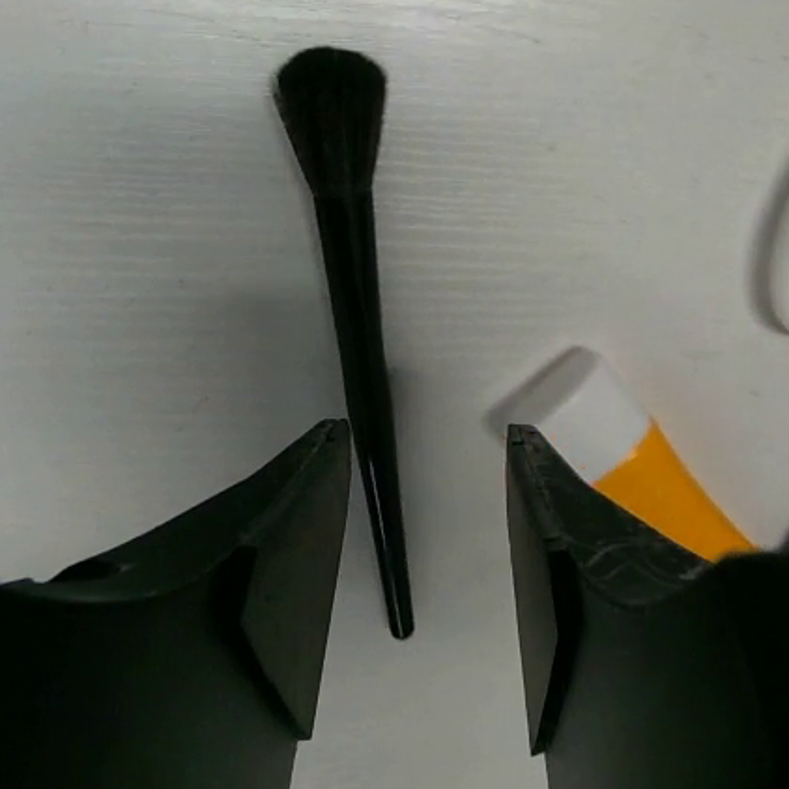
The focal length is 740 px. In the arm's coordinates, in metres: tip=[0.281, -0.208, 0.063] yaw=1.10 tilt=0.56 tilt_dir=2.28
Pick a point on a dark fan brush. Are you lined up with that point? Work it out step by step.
Dark fan brush: pixel (329, 92)
Where the gripper would land: (389, 353)
Error right in the image ≈ -0.013 m
Error up in the image ≈ 0.065 m
Image right, in the arm's axes = (cos(yaw), sin(yaw)) = (cos(1.10), sin(1.10)) = (0.454, 0.891)
Image up, in the arm's axes = (-sin(yaw), cos(yaw)) = (-0.891, 0.454)
Move = error right × image right + error up × image up = -0.013 × (0.454, 0.891) + 0.065 × (-0.891, 0.454) = (-0.064, 0.018) m
Goal = tip + move = (0.281, -0.208) + (-0.064, 0.018) = (0.217, -0.190) m
Distance to move = √((-0.064)² + 0.018²) = 0.066 m
Lined up (within 0.02 m)? 0.066 ≥ 0.02, so no
